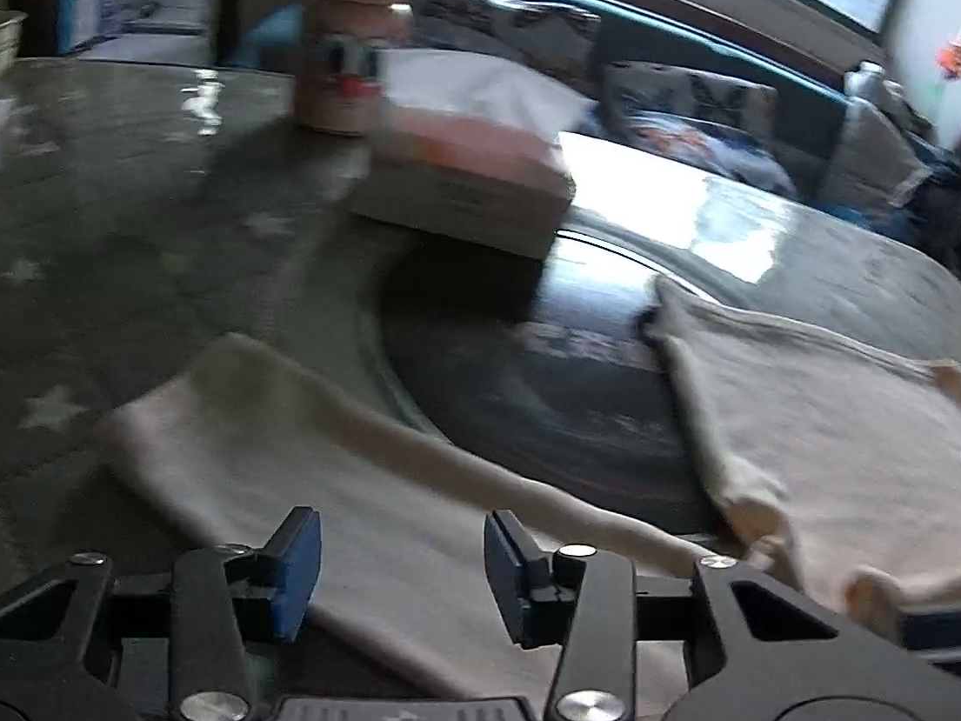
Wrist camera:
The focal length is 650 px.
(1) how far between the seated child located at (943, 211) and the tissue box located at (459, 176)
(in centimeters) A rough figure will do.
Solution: 174cm.
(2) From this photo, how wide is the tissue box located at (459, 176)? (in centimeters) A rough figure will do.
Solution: 7cm.
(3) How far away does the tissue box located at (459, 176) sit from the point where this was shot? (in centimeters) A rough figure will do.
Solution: 34cm.
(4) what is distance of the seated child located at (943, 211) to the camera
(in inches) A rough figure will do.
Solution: 50in.
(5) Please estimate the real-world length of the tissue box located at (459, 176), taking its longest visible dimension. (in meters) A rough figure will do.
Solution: 0.11m.
